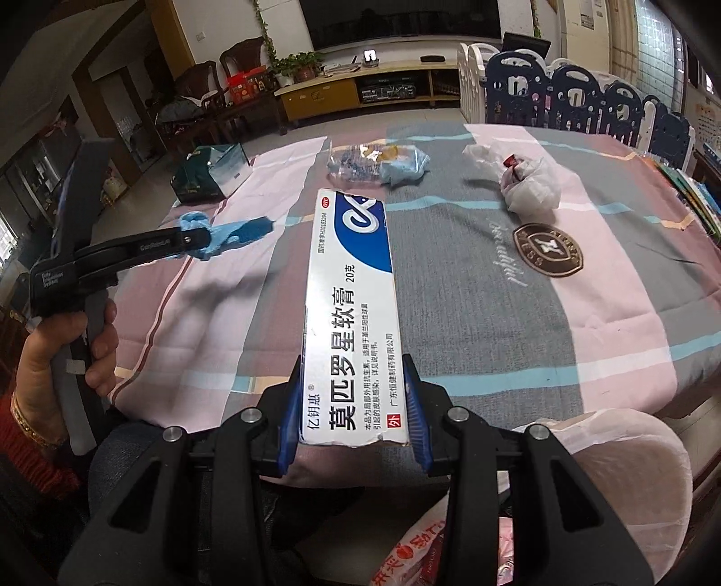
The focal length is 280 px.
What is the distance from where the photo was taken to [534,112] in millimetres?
1017

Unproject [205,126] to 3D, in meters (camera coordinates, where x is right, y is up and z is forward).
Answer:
(-1.382, 1.509, 1.920)

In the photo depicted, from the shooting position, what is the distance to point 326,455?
164 mm

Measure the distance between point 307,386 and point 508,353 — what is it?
0.156 meters

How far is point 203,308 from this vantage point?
0.892ft

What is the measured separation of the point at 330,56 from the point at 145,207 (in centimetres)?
226.1

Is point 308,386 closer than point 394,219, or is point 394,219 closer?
point 308,386

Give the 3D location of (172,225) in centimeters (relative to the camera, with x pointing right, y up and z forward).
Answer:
(-34.5, 12.5, 42.4)

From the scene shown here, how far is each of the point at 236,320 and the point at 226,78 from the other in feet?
9.728

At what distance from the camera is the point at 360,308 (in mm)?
114

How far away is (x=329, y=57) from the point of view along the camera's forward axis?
5.956 ft

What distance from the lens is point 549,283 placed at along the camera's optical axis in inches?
8.06

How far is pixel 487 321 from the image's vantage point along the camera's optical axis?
199mm

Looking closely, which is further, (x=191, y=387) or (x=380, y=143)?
(x=380, y=143)

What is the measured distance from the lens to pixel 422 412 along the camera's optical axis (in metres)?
0.081

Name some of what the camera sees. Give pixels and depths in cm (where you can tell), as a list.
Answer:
- cloth [243,230]: 23.4 cm
- white trash bag [608,450]

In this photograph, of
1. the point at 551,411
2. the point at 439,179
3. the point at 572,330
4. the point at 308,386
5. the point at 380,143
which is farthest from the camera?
the point at 380,143

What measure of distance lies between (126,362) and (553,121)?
1867mm
